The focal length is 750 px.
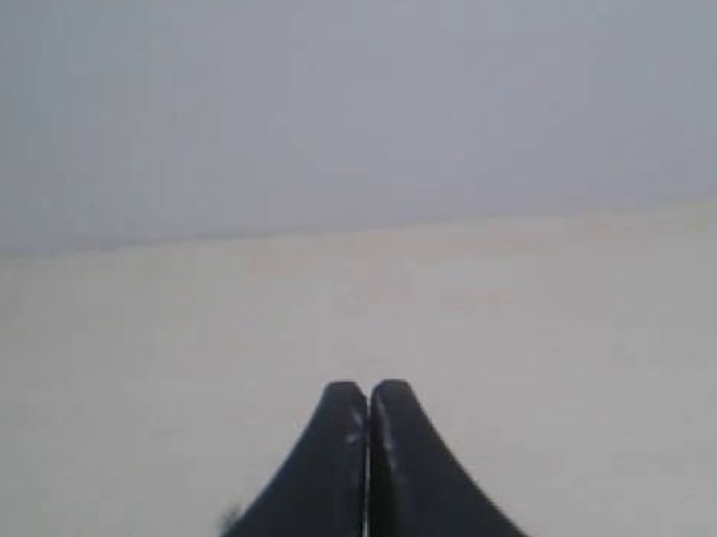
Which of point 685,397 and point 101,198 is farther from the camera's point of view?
point 101,198

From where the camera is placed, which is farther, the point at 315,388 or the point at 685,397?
the point at 315,388

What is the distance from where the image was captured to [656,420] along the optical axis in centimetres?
45.6

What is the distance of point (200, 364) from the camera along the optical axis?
549 mm

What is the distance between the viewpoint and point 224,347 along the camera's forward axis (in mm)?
559

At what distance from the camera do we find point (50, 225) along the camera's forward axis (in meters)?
0.666

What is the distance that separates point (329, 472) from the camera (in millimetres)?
89

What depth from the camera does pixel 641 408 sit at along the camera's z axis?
464 millimetres

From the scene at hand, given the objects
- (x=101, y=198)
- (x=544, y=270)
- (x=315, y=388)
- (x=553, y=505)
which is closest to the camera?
(x=553, y=505)

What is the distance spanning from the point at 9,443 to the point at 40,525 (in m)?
0.078

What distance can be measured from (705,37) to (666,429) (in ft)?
0.861

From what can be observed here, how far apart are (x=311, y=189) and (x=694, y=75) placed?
0.299 metres

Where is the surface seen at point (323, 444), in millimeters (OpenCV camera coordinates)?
(-4, 22, 95)

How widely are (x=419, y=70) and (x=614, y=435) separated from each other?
27.8cm

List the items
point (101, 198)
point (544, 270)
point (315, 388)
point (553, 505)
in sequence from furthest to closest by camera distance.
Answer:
point (101, 198) → point (544, 270) → point (315, 388) → point (553, 505)

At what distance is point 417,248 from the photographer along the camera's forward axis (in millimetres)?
612

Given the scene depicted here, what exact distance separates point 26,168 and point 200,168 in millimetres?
147

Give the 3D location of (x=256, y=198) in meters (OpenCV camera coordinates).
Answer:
(-0.086, -0.059, 0.628)

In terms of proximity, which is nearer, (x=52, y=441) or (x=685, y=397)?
(x=685, y=397)

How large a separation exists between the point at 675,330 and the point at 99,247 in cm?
48.0

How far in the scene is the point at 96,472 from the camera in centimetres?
49.0

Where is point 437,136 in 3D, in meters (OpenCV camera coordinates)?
(0.061, -0.102, 0.572)

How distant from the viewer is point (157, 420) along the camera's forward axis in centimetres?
51.6
